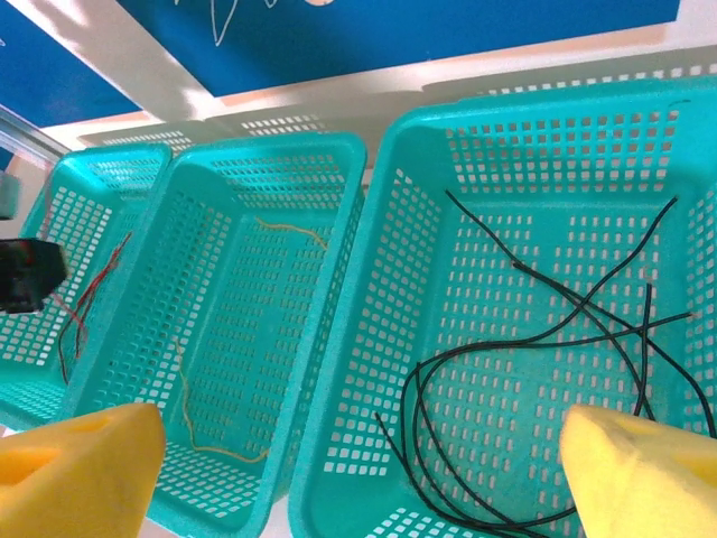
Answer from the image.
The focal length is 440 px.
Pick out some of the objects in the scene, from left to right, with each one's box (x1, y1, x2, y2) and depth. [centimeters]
1. teal plastic basket: [0, 145, 170, 429]; 67.7 cm
2. teal plastic basket: [65, 133, 365, 537]; 52.3 cm
3. red wire: [73, 232, 131, 360]; 65.6 cm
4. teal plastic basket: [289, 78, 717, 538]; 37.3 cm
5. black cable: [422, 313, 692, 365]; 36.4 cm

